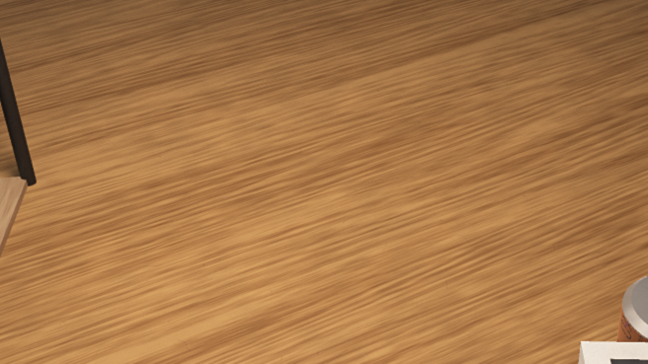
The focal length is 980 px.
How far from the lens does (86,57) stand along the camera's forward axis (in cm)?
110.3

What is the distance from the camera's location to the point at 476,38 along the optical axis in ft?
3.565

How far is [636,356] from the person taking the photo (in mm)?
402

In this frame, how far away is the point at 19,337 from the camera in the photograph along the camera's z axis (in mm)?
698

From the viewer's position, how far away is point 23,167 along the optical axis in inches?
33.97

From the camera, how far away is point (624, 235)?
0.760 metres
